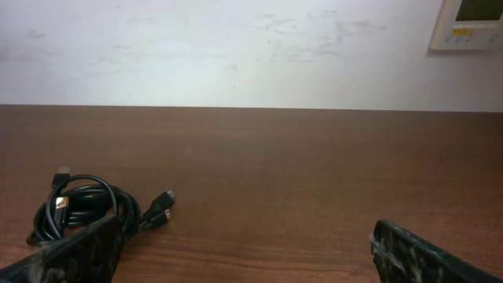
the black plug at (163, 203) lateral offset relative to the gripper (centimeters; use signs: + is right): -11.2
the black plug at (163, 203) forward distance from tips along the tool axis (centimeters): 19.2
